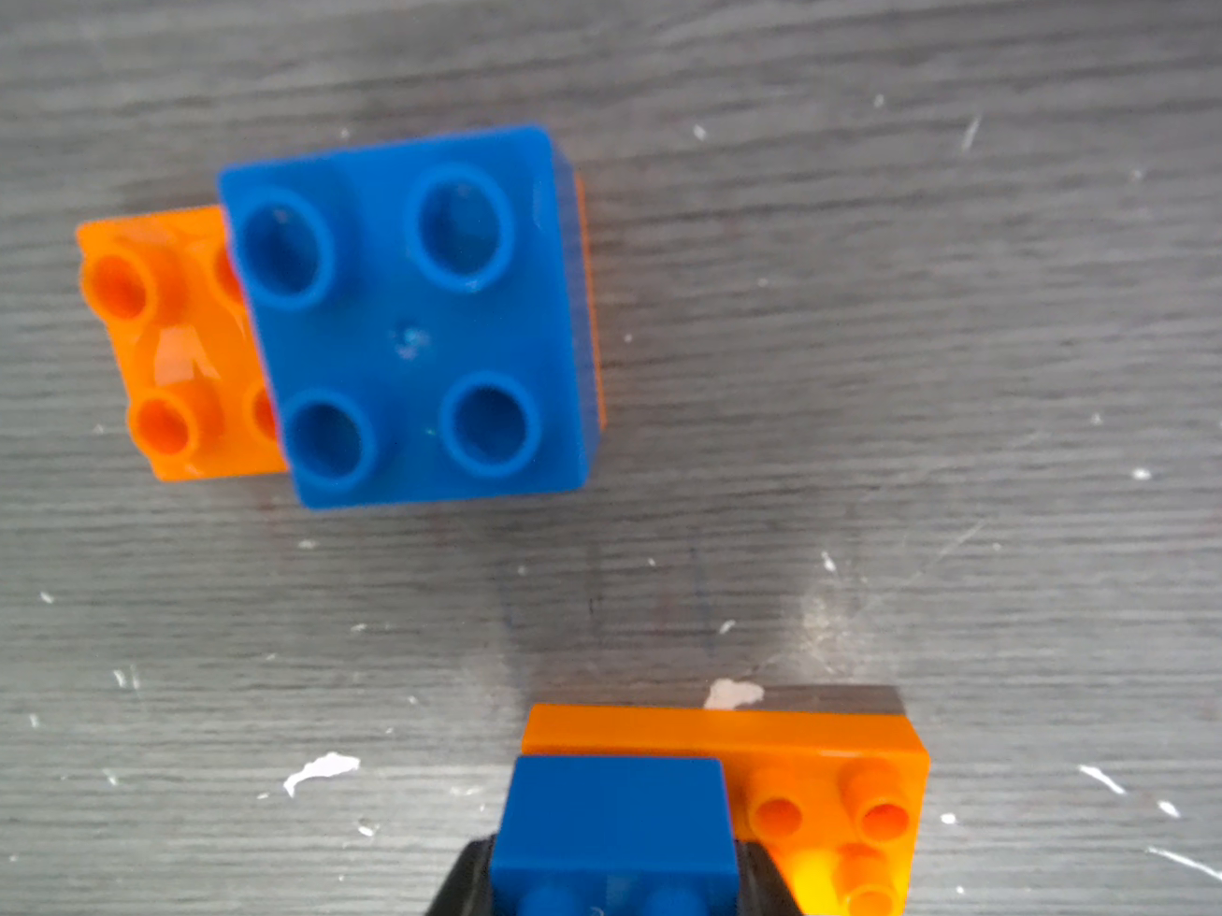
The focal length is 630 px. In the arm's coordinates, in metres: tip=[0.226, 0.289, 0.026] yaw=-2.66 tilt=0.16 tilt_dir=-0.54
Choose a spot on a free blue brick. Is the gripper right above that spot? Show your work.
Free blue brick: at (411, 316)
Going straight down, the gripper lands at: (643, 870)
Offset right in the image ~ -0.020 m
Offset up in the image ~ 0.076 m
Image right, in the arm's axes = (cos(yaw), sin(yaw)) = (cos(-2.66), sin(-2.66)) = (-0.886, -0.463)
Image up, in the arm's axes = (-sin(yaw), cos(yaw)) = (0.463, -0.886)
Move = offset right * image right + offset up * image up = -0.020 * (-0.886, -0.463) + 0.076 * (0.463, -0.886) = (0.053, -0.058) m
New position = tip + move = (0.226, 0.289) + (0.053, -0.058) = (0.279, 0.231) m
Length of the move = sqrt(0.053**2 + (-0.058)**2) = 0.079 m
Lined up (within 0.02 m)? 0.079 >= 0.02, so no
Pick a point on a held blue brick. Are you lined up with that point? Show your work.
Held blue brick: at (617, 812)
Going straight down, the gripper lands at: (643, 870)
Offset right in the image ~ -0.003 m
Offset up in the image ~ 0.014 m
Image right, in the arm's axes = (cos(yaw), sin(yaw)) = (cos(-2.66), sin(-2.66)) = (-0.886, -0.463)
Image up, in the arm's axes = (-sin(yaw), cos(yaw)) = (0.463, -0.886)
Move = offset right * image right + offset up * image up = -0.003 * (-0.886, -0.463) + 0.014 * (0.463, -0.886) = (0.009, -0.011) m
New position = tip + move = (0.226, 0.289) + (0.009, -0.011) = (0.235, 0.278) m
Length of the move = sqrt(0.009**2 + (-0.011)**2) = 0.014 m
Lined up (within 0.02 m)? 0.014 < 0.02, so yes
